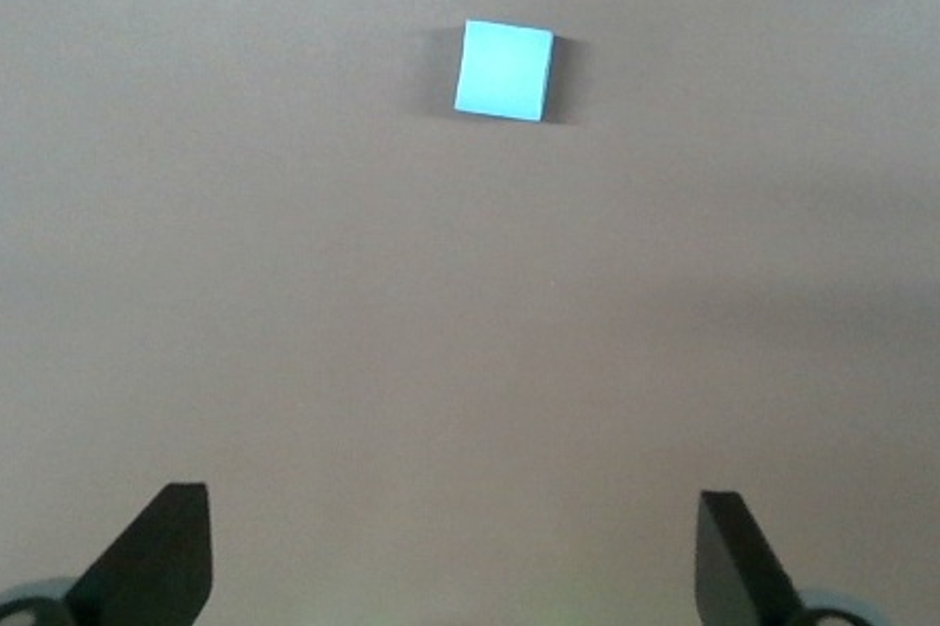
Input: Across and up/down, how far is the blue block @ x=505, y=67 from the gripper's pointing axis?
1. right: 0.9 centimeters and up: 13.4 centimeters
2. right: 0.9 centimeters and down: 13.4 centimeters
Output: 1
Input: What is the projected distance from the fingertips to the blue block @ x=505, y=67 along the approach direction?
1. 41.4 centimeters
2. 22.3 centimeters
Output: 1
